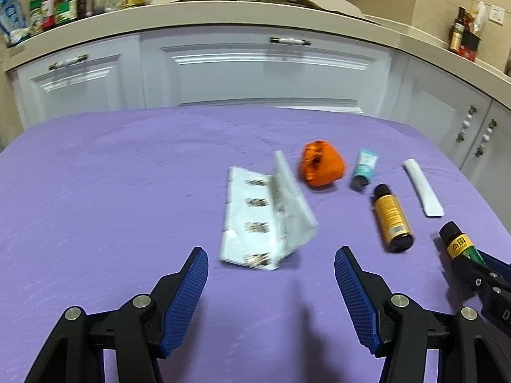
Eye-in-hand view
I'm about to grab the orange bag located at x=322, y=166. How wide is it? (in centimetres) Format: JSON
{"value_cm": 4.3}

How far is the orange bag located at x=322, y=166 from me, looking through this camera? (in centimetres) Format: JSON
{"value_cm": 23.1}

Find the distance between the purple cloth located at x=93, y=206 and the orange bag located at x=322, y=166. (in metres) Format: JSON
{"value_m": 0.224}

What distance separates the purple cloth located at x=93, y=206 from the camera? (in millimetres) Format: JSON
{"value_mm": 196}

